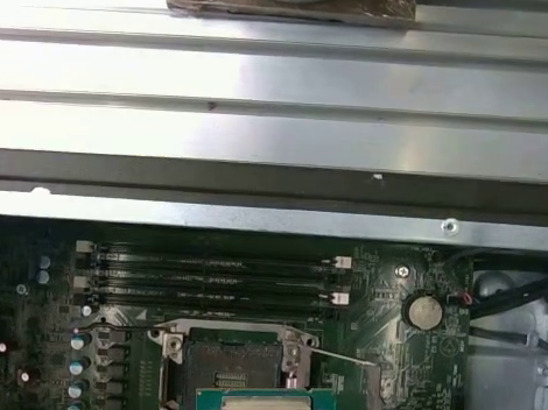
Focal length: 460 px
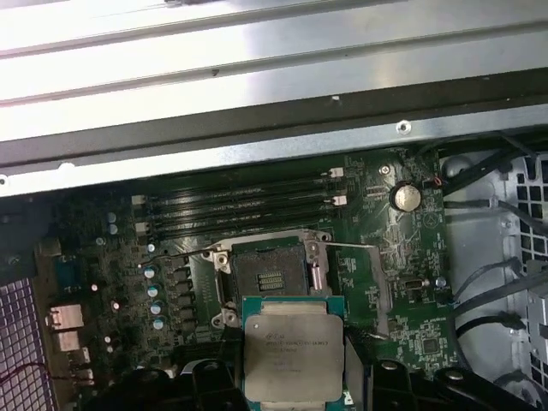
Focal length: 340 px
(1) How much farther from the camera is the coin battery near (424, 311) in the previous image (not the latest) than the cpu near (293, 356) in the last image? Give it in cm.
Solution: 13.0 cm
